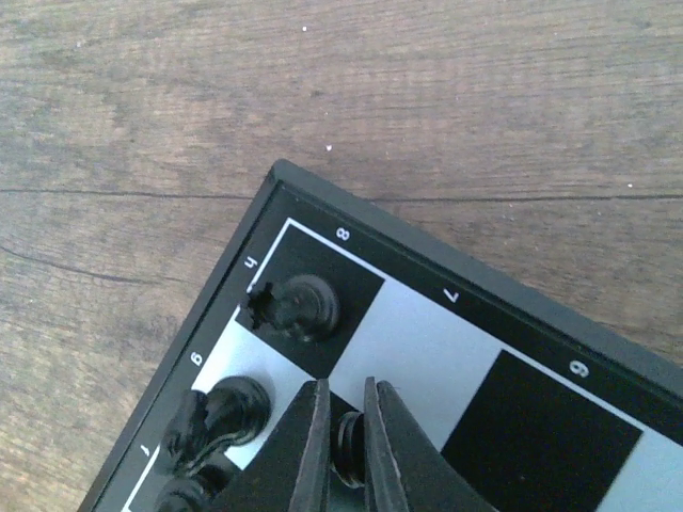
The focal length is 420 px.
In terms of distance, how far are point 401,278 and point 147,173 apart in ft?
0.356

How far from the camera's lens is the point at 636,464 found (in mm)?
85

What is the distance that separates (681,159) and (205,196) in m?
0.141

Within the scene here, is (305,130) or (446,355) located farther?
(305,130)

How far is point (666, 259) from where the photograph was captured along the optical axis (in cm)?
10.2

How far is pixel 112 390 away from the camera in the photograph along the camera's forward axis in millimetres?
147

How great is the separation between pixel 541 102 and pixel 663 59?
0.031m

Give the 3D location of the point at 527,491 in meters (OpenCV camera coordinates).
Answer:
(0.041, 0.051, 0.090)

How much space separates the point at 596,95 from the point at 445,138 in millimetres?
41

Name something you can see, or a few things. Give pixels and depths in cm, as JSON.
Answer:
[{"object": "notched rook", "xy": [294, 307], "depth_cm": 8.9}, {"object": "knight", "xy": [219, 416], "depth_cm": 9.6}]

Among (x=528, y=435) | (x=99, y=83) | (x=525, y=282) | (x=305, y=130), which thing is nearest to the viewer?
(x=528, y=435)

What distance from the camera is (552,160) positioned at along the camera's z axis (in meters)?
0.114

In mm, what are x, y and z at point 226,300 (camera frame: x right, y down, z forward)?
(-32, 13, 119)

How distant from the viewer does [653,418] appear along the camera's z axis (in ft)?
0.279

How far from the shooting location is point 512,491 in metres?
0.090

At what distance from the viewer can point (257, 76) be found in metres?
0.148

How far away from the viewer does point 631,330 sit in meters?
0.102

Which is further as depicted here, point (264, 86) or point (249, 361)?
point (264, 86)
